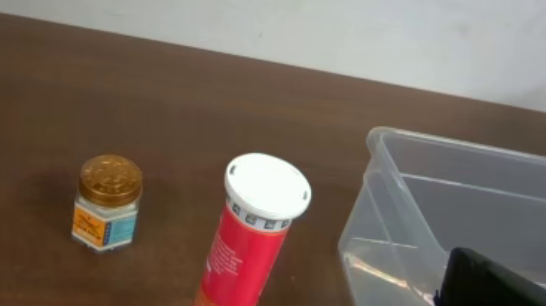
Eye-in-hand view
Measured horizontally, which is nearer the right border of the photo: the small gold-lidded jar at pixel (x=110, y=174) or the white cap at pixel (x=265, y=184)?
the white cap

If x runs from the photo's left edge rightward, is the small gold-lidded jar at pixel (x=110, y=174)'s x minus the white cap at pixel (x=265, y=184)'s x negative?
yes

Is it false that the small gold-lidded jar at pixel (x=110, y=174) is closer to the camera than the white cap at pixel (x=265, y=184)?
yes

